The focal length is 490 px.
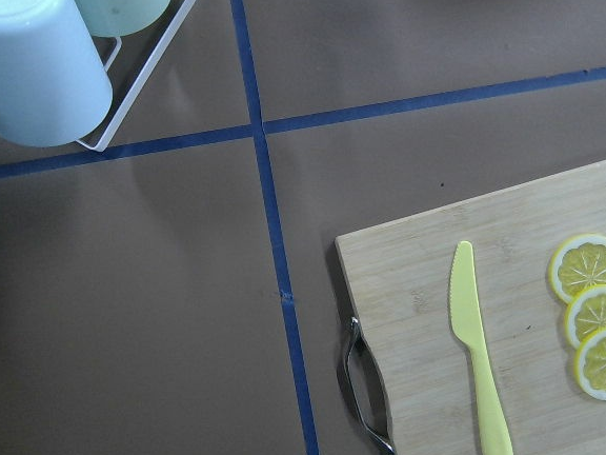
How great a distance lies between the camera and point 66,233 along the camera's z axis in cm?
38.6

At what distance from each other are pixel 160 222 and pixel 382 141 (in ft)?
0.614

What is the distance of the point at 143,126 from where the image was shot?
1.273ft

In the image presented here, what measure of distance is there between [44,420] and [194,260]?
0.557ft

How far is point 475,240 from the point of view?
0.377m

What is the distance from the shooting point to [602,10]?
1.280ft

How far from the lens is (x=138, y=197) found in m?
0.388

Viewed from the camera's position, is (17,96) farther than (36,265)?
No

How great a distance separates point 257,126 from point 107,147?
119 millimetres

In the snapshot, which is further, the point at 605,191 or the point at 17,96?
the point at 605,191

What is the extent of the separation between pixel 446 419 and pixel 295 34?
325mm

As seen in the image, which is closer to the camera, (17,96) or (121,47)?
(17,96)

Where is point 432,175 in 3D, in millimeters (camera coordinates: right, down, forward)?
(104, -42, 388)

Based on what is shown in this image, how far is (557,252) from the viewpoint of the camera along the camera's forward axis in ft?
1.231

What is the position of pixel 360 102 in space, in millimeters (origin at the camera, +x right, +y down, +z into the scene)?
(46, -99, 389)

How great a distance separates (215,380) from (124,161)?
18.7cm

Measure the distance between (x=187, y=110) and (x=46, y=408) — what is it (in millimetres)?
258

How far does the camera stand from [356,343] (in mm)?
387

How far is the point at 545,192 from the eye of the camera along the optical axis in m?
0.378

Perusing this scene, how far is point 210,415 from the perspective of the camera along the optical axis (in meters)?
0.387

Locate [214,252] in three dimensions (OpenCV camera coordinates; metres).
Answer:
(-0.070, 0.020, 0.388)
